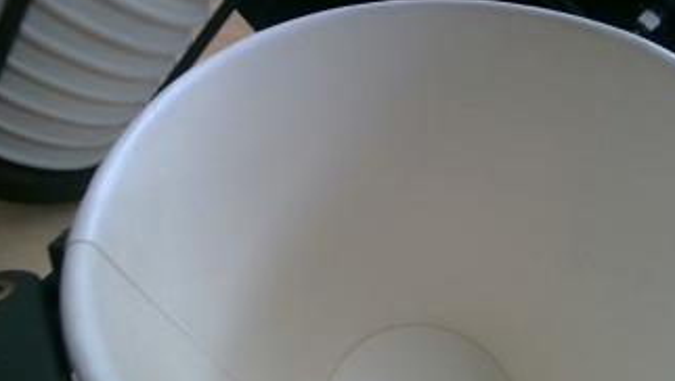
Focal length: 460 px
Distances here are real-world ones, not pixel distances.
Question: The spot at (80, 124) from the spot at (252, 95), distance? Tell me briefly.
Answer: Roughly 0.135 m in a straight line.

Question: Ranking the cup at (447, 227) and the spot at (558, 262) by distance from the camera, which comes out farther? Answer in a sentence. Not visible? Then just say "NOT_FOUND".
Answer: The farther one is the cup at (447, 227).

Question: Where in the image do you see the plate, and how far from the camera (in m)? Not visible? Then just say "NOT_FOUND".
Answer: NOT_FOUND

